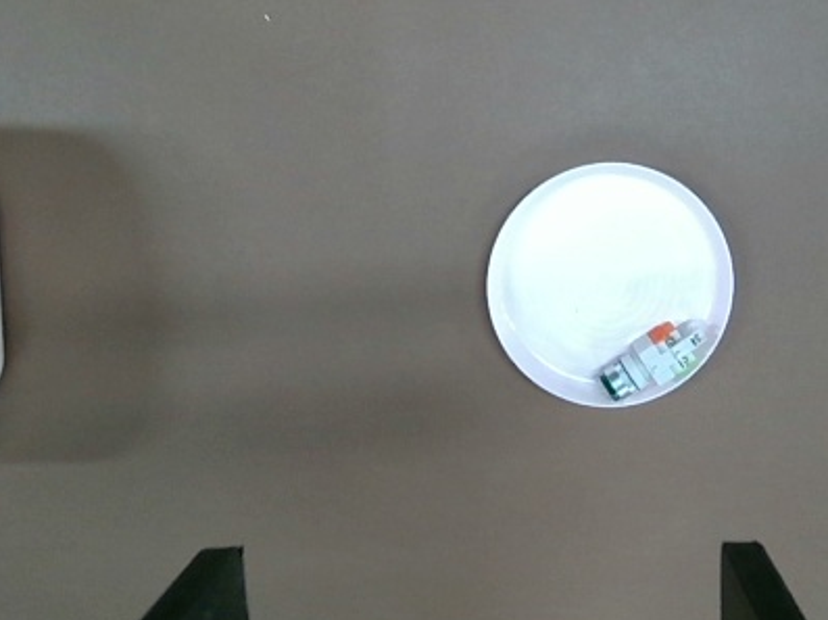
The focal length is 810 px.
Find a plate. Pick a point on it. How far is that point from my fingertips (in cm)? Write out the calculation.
Where the fingertips would meet: pixel (483, 560), depth ~ 16.4 cm
Plate: pixel (607, 253), depth ~ 61.4 cm
Ahead = object depth - fingertip depth = 61.4 - 16.4 = 45.0 cm
Right of the fingertips ~ 6.5 cm
Down from the fingertips ~ -6.9 cm
Distance = sqrt(ahead**2 + right**2 + down**2) = sqrt(45.0**2 + 6.5**2 + (-6.9)**2) = 46.0 cm
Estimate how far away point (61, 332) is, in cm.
61.7
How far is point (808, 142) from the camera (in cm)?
60.8
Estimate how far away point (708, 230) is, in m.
0.605
